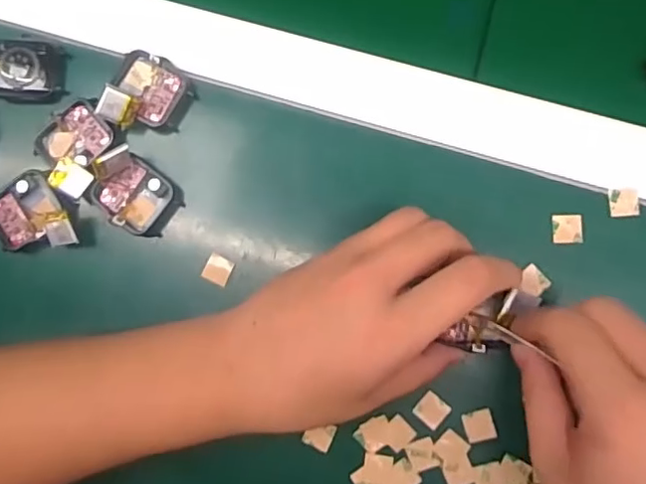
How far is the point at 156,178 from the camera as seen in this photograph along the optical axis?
0.321 metres

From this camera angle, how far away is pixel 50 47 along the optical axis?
0.322 metres

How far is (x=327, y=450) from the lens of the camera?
32.5cm

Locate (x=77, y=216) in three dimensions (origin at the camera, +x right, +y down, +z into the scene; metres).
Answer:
(-0.148, -0.016, 0.334)

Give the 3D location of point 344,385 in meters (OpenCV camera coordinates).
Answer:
(0.009, 0.062, 0.256)

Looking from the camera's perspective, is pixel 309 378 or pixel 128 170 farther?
pixel 128 170

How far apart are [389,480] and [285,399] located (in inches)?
4.01

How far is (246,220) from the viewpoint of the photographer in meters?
0.521

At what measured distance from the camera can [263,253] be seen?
0.330 m

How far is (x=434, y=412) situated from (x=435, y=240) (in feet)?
0.356

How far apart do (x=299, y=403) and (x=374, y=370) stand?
3.9cm

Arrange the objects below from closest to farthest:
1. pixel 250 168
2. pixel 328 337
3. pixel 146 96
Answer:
pixel 328 337 < pixel 146 96 < pixel 250 168

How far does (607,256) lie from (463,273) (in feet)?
1.048

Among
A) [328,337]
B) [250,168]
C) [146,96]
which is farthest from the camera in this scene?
[250,168]

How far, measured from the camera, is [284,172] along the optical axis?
1.730ft

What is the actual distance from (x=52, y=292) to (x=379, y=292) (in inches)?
7.89

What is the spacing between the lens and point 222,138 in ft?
1.599

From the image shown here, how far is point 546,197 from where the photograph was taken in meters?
0.537

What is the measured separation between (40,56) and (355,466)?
299mm

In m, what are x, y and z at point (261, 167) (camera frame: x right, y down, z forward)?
(-0.057, -0.069, 0.516)

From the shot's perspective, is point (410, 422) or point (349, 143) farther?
point (349, 143)

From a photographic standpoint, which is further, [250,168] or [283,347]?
[250,168]

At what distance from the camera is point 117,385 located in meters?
0.284
